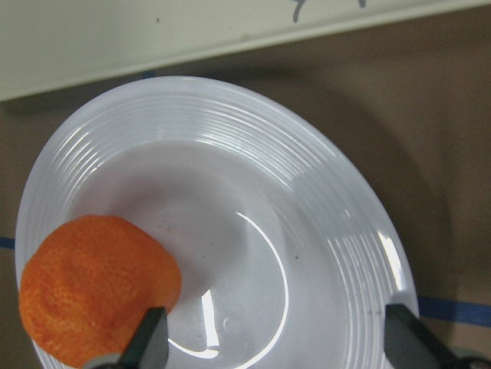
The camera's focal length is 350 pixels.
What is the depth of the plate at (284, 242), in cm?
17.8
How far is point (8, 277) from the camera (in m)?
0.317
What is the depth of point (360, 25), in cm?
14.9
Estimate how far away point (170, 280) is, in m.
0.187
